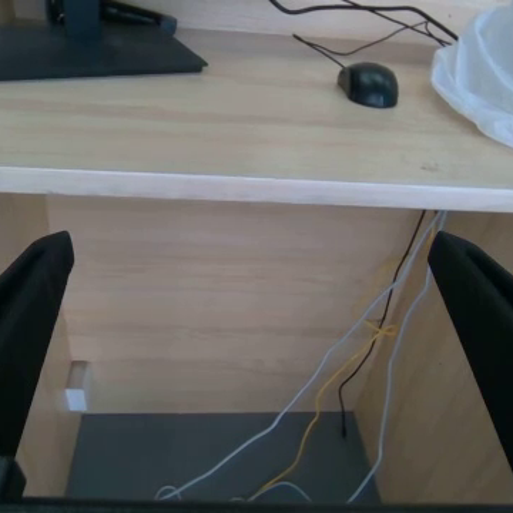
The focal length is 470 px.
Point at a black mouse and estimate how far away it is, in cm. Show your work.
Position in the image: (368, 80)
Edges: (339, 85), (398, 85)
Apparent size = 398 - 339 = 59 px
Physical size: about 5.8 cm
Distance from the camera = focal length * physical size / apparent size = 470 * 5.8 / 59 = 46.2 cm
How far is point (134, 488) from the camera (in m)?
1.103
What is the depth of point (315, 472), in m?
1.153
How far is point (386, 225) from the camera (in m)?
0.906
